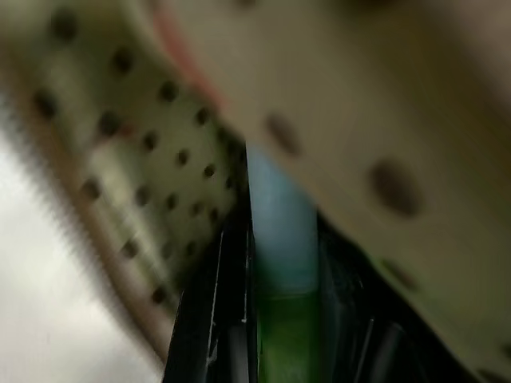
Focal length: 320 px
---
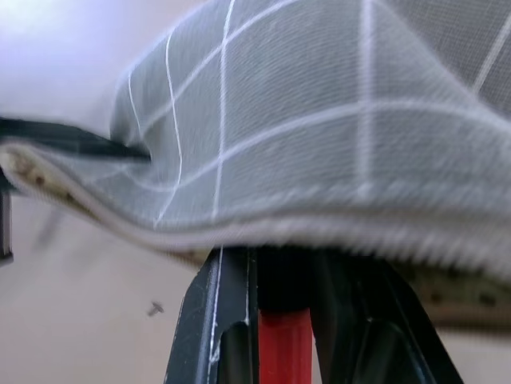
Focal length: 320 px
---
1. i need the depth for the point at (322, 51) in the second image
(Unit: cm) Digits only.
6.2
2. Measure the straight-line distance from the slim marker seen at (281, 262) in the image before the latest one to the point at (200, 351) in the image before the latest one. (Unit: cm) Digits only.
3.0
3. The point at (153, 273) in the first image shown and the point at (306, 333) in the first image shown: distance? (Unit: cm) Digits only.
4.2
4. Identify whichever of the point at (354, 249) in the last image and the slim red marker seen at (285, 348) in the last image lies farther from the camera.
slim red marker seen at (285, 348) in the last image
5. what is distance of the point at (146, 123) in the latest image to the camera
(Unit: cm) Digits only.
14.0
